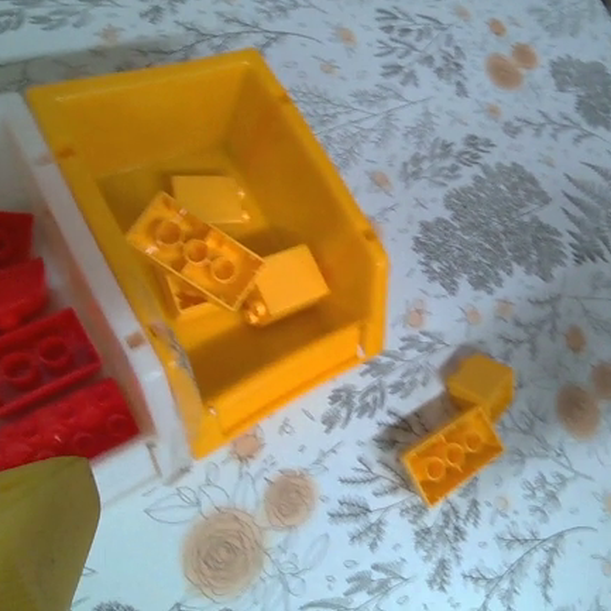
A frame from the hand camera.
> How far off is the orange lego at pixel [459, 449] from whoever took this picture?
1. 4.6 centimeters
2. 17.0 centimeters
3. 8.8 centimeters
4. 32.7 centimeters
4. 32.7 centimeters
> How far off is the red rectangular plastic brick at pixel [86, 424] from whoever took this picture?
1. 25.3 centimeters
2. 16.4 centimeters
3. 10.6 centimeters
1. 25.3 centimeters
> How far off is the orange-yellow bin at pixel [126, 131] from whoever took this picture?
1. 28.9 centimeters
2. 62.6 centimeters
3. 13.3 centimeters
1. 28.9 centimeters
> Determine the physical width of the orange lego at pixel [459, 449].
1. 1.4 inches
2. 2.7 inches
1. 1.4 inches
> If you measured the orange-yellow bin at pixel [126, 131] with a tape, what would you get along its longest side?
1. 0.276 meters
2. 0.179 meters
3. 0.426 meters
2. 0.179 meters
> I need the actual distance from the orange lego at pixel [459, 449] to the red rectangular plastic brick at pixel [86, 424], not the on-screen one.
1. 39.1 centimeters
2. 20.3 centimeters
2. 20.3 centimeters
